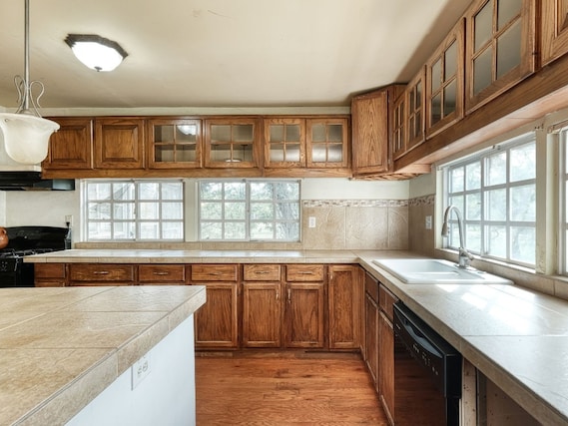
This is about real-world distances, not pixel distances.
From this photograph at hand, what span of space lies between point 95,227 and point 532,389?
3770mm

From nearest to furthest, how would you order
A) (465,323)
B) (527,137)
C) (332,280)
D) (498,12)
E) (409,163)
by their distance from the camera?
(465,323) < (498,12) < (527,137) < (409,163) < (332,280)

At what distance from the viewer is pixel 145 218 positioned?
328 cm

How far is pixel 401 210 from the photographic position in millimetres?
3050

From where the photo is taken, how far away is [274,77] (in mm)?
2370

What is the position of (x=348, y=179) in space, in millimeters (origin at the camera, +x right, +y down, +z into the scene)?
(688, -358, 3090)

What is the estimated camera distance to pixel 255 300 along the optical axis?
263cm

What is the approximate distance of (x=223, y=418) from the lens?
1865 mm

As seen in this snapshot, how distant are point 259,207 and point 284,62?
1515 mm

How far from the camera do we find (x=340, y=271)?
258 cm

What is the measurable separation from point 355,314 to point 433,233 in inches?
37.9

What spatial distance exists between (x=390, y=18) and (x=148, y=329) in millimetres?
1896

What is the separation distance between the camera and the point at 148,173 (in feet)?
9.71

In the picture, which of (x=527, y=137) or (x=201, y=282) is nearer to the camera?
(x=527, y=137)

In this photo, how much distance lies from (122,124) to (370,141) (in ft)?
7.86

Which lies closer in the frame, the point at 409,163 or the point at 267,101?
the point at 409,163

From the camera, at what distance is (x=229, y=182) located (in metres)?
3.22

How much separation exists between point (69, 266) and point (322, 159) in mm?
2522

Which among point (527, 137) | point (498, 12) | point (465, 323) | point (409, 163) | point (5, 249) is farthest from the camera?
point (5, 249)

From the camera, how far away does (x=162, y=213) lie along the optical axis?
129 inches

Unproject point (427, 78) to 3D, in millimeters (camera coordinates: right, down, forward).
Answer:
(909, -851, 1829)

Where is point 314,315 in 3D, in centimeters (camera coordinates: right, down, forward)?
(28, 91, 259)

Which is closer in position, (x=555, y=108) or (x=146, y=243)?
(x=555, y=108)
